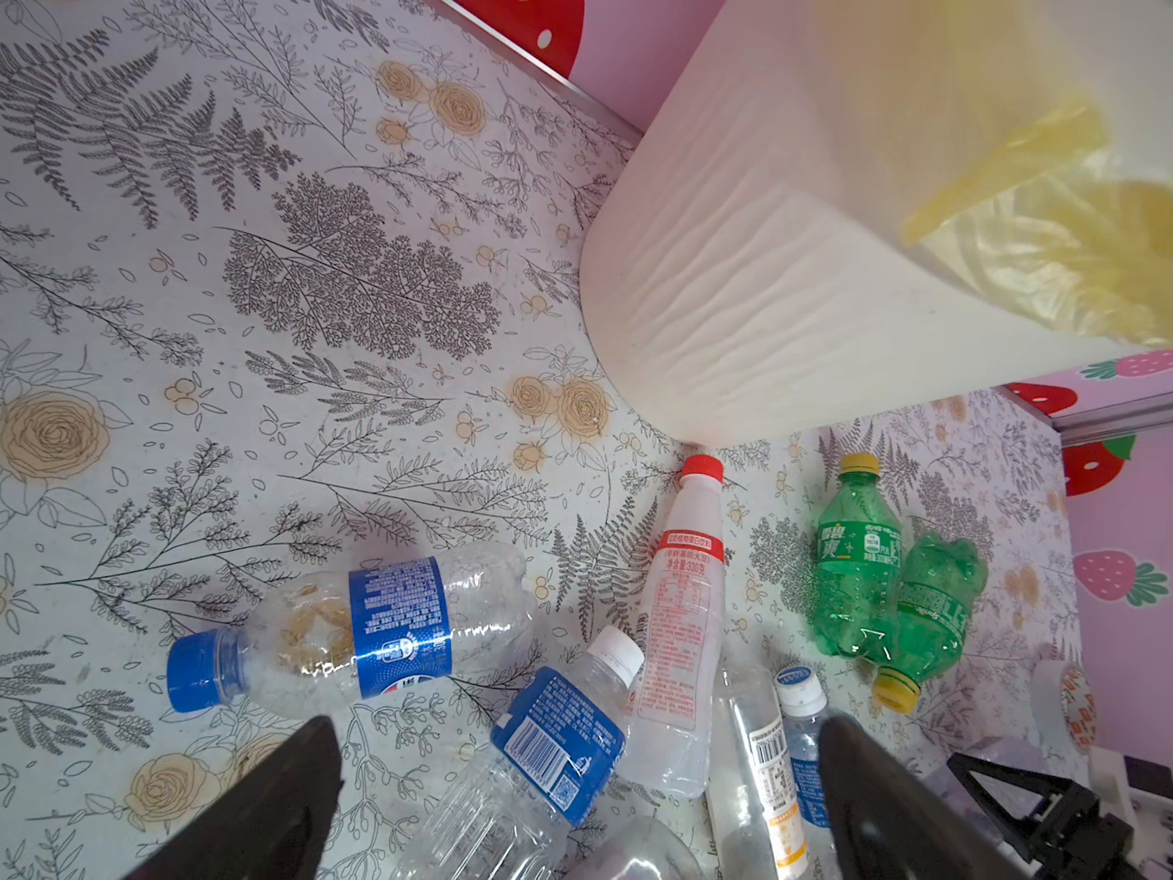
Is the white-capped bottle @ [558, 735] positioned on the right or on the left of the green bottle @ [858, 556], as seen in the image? left
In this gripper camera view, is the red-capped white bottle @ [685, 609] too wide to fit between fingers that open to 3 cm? yes
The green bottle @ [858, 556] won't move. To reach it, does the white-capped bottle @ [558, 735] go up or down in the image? up
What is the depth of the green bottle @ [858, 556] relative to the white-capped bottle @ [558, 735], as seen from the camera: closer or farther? farther
